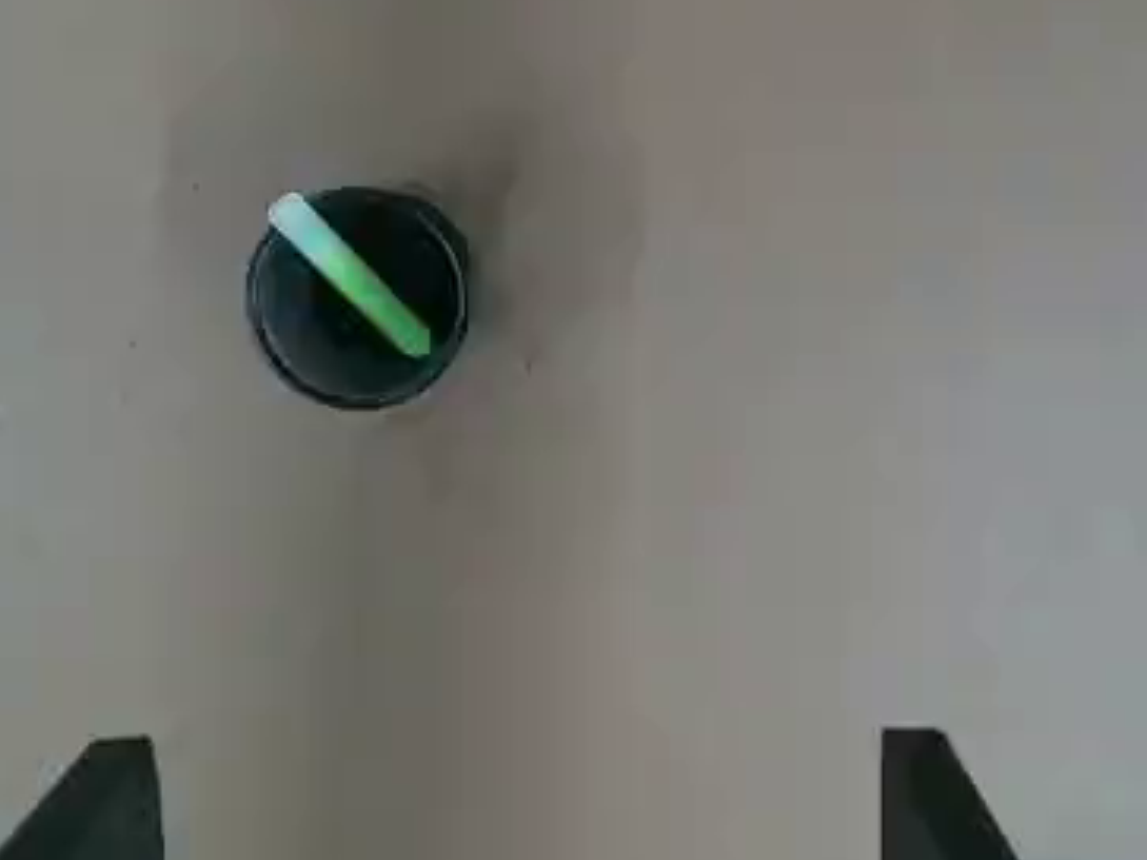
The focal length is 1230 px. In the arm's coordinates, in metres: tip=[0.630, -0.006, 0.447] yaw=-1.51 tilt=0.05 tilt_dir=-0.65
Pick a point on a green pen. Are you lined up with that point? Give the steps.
Green pen: pixel (295, 216)
Going straight down, the gripper lands at: (556, 350)
Offset right in the picture ≈ -0.098 m
Offset up in the picture ≈ 0.065 m
Picture right, in the arm's axes = (cos(yaw), sin(yaw)) = (cos(-1.51), sin(-1.51)) = (0.061, -0.998)
Picture up, in the arm's axes = (-sin(yaw), cos(yaw)) = (0.998, 0.061)
Move = offset right · picture right + offset up · picture up = -0.098 · (0.061, -0.998) + 0.065 · (0.998, 0.061) = (0.059, 0.102) m
Target = tip + move = (0.630, -0.006) + (0.059, 0.102) = (0.689, 0.096) m
Distance to move = √(0.059² + 0.102²) = 0.118 m
Lined up (within 0.02 m)? 0.118 ≥ 0.02, so no
